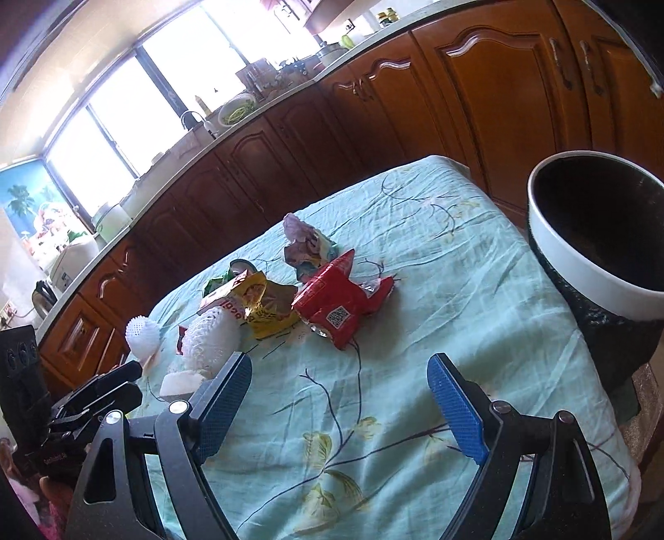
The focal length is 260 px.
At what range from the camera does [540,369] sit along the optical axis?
11.0 cm

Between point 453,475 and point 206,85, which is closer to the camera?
point 453,475

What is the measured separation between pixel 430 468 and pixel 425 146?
103.2cm

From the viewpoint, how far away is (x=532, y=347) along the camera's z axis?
11.9 centimetres

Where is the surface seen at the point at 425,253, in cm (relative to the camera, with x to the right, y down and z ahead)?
(8.2, -2.9, 22.6)

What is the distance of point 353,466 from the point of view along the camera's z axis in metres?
0.13

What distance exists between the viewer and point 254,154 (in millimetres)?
1272

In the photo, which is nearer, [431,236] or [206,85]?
[431,236]

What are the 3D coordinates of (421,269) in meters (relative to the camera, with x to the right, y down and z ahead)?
(0.073, -0.014, 0.216)

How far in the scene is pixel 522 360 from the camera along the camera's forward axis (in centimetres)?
11.9

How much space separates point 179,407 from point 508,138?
0.79 meters

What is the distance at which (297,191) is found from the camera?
1474 millimetres

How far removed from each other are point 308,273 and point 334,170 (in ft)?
4.53

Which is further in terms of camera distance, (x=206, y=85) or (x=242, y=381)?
(x=206, y=85)

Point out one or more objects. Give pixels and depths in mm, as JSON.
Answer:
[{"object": "red wrapper", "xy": [340, 305], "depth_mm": 192}]

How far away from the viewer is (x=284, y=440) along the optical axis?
16.5cm

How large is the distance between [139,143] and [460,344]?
98.16 inches

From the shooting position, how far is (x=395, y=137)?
0.99m
